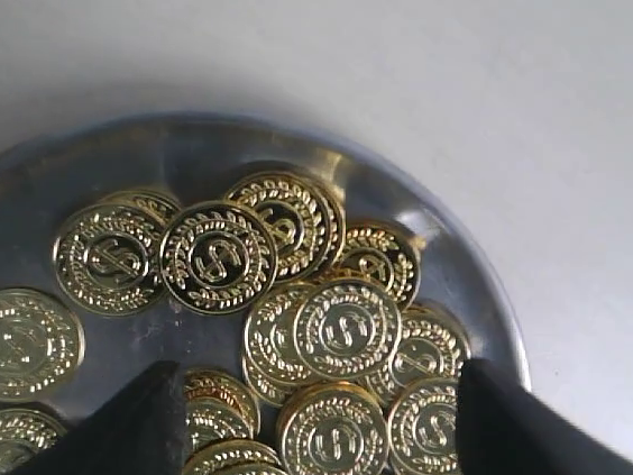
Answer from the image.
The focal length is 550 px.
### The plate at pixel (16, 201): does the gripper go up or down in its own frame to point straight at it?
Shift up.

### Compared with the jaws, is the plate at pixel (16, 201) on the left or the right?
Left, I think.

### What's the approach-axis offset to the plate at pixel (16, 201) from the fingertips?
I'd say 4.7cm.

